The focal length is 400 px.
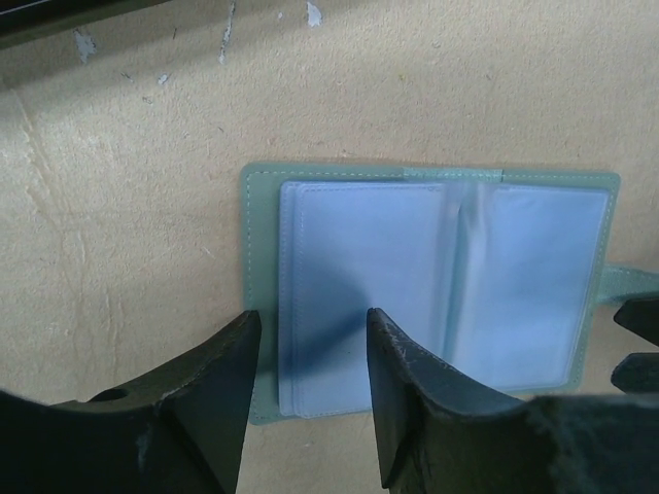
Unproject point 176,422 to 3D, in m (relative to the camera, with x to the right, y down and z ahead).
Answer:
(-0.026, 0.028, 0.064)

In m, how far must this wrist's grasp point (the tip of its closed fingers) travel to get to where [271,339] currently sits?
0.022

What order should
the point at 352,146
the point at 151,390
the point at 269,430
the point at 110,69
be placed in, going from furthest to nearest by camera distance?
the point at 269,430 > the point at 352,146 > the point at 110,69 > the point at 151,390

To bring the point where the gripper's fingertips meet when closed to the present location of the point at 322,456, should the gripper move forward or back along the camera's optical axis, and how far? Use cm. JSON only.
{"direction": "forward", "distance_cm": 3.1}

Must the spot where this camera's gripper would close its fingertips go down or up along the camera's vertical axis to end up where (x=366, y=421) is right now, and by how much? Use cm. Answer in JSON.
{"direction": "down", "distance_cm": 5.2}

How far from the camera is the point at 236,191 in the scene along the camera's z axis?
14.0 cm

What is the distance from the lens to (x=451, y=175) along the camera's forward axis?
15.7cm

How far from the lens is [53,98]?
120 millimetres

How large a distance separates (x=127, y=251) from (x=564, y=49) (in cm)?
18.1

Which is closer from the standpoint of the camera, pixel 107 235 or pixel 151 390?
pixel 151 390

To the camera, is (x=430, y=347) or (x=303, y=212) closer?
(x=303, y=212)

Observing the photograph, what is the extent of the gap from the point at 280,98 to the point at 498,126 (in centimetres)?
8.6

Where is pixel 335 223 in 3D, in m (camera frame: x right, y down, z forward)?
(0.000, -0.010, 0.150)

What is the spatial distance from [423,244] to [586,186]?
8.0 centimetres

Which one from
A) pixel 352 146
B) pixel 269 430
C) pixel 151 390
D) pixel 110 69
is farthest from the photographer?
pixel 269 430

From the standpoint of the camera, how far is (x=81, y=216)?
0.130 meters

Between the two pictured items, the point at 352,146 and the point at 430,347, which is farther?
the point at 430,347

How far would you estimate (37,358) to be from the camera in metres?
0.138

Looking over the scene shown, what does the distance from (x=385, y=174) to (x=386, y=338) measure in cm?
6.7

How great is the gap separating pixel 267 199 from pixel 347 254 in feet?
0.122

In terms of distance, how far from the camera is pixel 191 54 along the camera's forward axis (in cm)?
12.5

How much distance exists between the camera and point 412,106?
14.7 centimetres

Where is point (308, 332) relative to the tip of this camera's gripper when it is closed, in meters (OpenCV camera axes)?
(-0.002, 0.008, 0.011)

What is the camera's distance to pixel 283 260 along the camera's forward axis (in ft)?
0.491

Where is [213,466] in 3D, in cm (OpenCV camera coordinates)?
(-2.6, 4.6, 8.4)

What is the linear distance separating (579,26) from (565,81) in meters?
0.020

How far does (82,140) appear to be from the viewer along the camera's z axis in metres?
0.124
